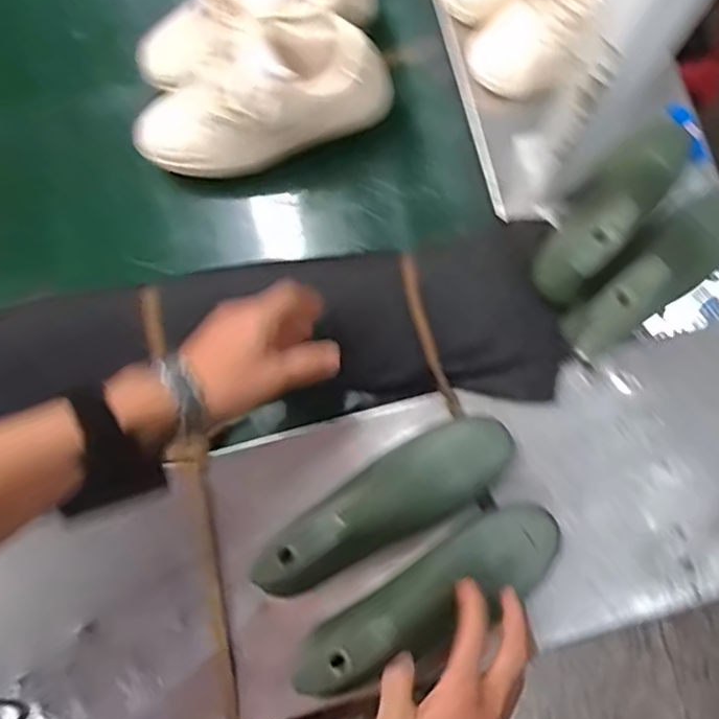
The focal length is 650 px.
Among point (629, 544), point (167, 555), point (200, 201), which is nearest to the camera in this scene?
point (629, 544)

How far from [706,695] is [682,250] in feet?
3.461

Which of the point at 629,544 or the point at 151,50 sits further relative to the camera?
the point at 151,50

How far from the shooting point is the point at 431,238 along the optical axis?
2.278ft

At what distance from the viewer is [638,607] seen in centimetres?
59.6

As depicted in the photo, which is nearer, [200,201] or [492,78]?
[492,78]

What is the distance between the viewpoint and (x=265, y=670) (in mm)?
618

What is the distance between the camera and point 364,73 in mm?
623

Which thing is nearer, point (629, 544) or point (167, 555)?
point (629, 544)

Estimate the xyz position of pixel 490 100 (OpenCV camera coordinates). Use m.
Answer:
(0.144, -0.284, 0.673)

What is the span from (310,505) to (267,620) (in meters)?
0.102

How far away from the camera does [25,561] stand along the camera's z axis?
677 millimetres

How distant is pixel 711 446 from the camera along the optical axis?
23.78 inches

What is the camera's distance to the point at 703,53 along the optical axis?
50.71 inches

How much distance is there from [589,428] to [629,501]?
0.247ft

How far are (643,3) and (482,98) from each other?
36.9 cm

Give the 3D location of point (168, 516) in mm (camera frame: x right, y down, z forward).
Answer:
(-175, 145, 672)

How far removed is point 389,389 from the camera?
0.649 m

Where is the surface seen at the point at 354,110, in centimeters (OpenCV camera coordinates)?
(-0.4, -26.0, 65.7)

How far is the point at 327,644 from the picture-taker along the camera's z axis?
55.0 cm

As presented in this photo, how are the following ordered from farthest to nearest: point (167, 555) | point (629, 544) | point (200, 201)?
point (200, 201) → point (167, 555) → point (629, 544)

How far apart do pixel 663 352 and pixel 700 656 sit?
0.944 metres

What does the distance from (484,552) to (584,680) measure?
882 mm
